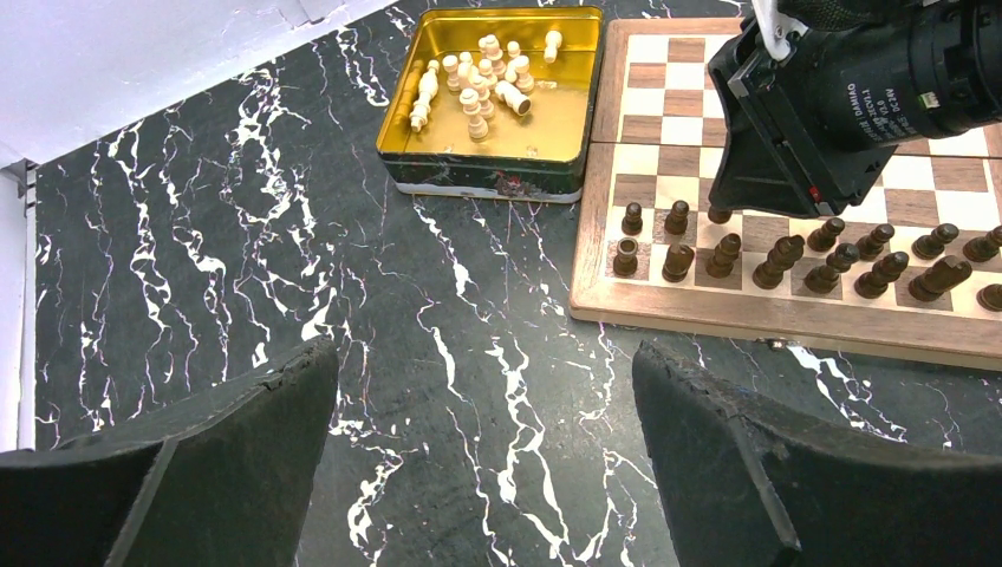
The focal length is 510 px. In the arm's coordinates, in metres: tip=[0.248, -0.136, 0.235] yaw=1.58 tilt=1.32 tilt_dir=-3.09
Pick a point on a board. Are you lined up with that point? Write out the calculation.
Board: pixel (658, 135)
Where the gripper would land if lowered vertically: (541, 451)
Gap right in the image ≈ 0.105 m
Gap up in the image ≈ 0.234 m
Image right, in the arm's axes = (cos(yaw), sin(yaw)) = (cos(1.58), sin(1.58)) = (-0.009, 1.000)
Image up, in the arm's axes = (-sin(yaw), cos(yaw)) = (-1.000, -0.009)
Move = gap right * image right + gap up * image up = 0.105 * (-0.009, 1.000) + 0.234 * (-1.000, -0.009) = (-0.235, 0.103) m
Goal = tip + move = (0.248, -0.136) + (-0.235, 0.103) = (0.013, -0.033) m
Length of the move = sqrt((-0.235)^2 + 0.103^2) = 0.257 m
Lined up (within 0.02 m)? 0.257 >= 0.02, so no
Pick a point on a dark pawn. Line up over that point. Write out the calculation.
Dark pawn: pixel (871, 284)
Where the gripper would land if lowered vertically: (541, 451)
Gap right in the image ≈ 0.214 m
Gap up in the image ≈ 0.089 m
Image right, in the arm's axes = (cos(yaw), sin(yaw)) = (cos(1.58), sin(1.58)) = (-0.009, 1.000)
Image up, in the arm's axes = (-sin(yaw), cos(yaw)) = (-1.000, -0.009)
Move = gap right * image right + gap up * image up = 0.214 * (-0.009, 1.000) + 0.089 * (-1.000, -0.009) = (-0.091, 0.213) m
Goal = tip + move = (0.248, -0.136) + (-0.091, 0.213) = (0.157, 0.077) m
Length of the move = sqrt((-0.091)^2 + 0.213^2) = 0.232 m
Lined up already (within 0.02 m)? 0.232 >= 0.02, so no
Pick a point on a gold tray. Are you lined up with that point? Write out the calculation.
Gold tray: pixel (540, 136)
Where the gripper would land if lowered vertically: (541, 451)
Gap right in the image ≈ 0.010 m
Gap up in the image ≈ 0.267 m
Image right, in the arm's axes = (cos(yaw), sin(yaw)) = (cos(1.58), sin(1.58)) = (-0.009, 1.000)
Image up, in the arm's axes = (-sin(yaw), cos(yaw)) = (-1.000, -0.009)
Move = gap right * image right + gap up * image up = 0.010 * (-0.009, 1.000) + 0.267 * (-1.000, -0.009) = (-0.267, 0.008) m
Goal = tip + move = (0.248, -0.136) + (-0.267, 0.008) = (-0.019, -0.128) m
Length of the move = sqrt((-0.267)^2 + 0.008^2) = 0.267 m
Lined up (within 0.02 m)? 0.267 >= 0.02, so no
